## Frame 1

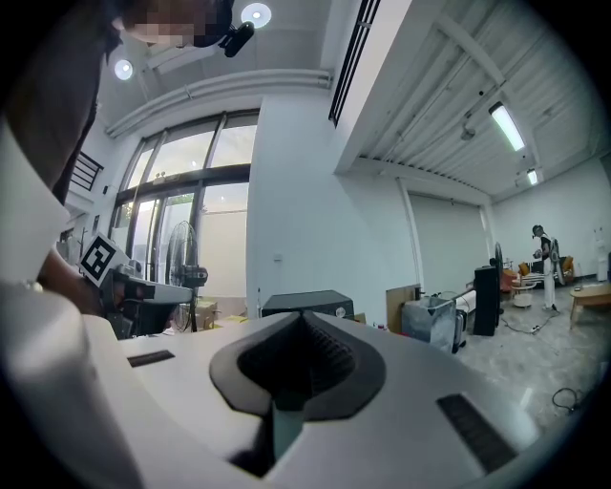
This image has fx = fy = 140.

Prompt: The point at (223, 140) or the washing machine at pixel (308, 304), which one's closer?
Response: The washing machine at pixel (308, 304)

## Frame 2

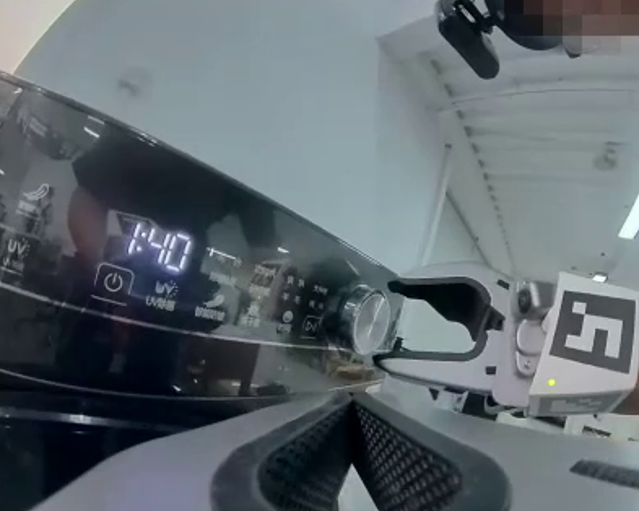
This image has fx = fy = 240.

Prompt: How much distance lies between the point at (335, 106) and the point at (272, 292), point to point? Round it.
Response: 1.3 m

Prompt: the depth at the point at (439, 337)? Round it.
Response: 2.9 m

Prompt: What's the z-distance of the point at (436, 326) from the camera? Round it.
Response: 2.8 m

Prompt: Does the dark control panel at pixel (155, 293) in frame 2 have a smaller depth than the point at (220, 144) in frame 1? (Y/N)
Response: Y

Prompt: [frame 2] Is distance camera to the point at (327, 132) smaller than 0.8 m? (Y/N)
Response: N

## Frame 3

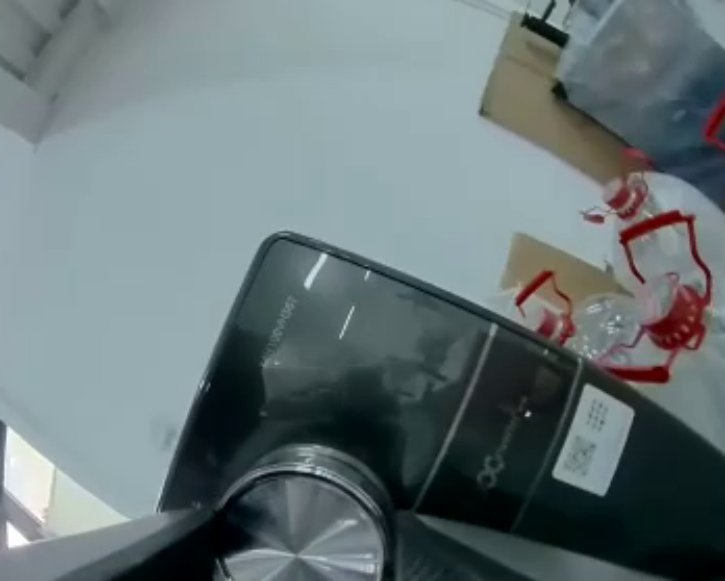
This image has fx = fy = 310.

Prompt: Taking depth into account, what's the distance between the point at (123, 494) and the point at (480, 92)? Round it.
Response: 1.9 m

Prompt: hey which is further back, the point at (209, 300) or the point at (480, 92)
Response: The point at (480, 92)

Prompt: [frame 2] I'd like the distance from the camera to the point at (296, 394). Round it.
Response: 0.2 m

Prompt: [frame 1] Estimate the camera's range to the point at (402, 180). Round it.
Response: 2.2 m

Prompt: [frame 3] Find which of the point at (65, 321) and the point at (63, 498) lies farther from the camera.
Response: The point at (63, 498)

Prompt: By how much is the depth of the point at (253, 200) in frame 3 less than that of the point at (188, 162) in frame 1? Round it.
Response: 1.2 m

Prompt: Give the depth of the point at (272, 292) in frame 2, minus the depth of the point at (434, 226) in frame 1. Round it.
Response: -2.2 m

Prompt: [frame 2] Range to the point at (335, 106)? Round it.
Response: 1.2 m

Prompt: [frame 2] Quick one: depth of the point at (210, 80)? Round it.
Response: 0.8 m

